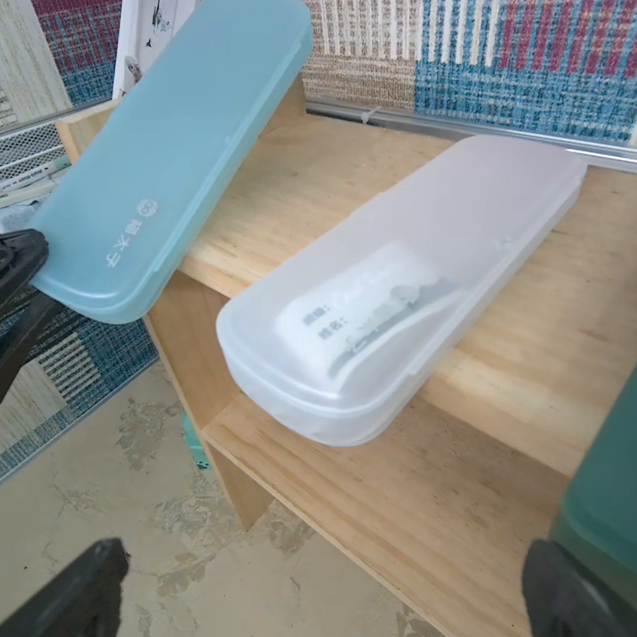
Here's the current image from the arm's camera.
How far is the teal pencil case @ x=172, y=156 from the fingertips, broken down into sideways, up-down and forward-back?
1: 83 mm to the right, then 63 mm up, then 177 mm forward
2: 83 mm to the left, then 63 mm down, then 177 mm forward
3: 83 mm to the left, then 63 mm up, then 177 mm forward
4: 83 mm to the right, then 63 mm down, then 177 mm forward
3
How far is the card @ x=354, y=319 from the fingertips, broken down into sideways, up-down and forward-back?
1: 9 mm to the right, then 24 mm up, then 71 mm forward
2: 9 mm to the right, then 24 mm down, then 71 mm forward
1
